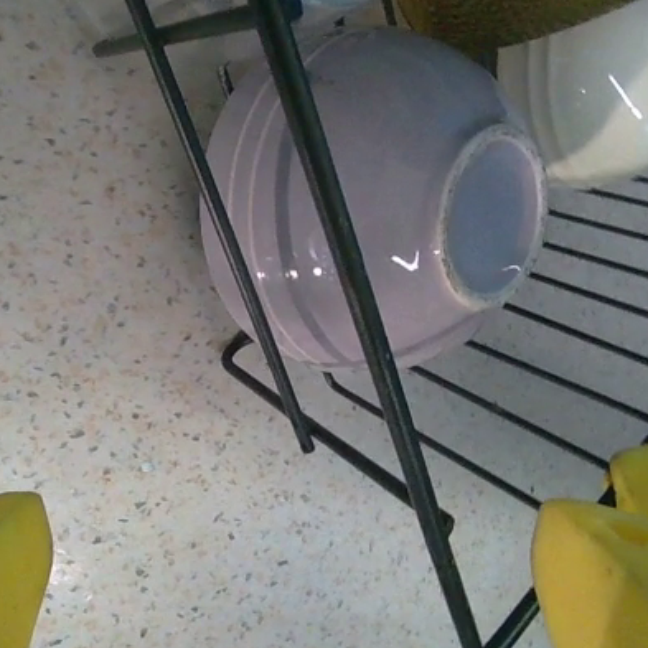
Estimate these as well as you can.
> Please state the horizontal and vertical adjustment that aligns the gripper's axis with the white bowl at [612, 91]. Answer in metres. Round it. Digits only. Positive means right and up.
[+0.12, +0.03]
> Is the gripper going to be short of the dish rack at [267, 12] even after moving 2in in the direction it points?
No
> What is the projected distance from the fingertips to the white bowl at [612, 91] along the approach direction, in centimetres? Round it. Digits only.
18
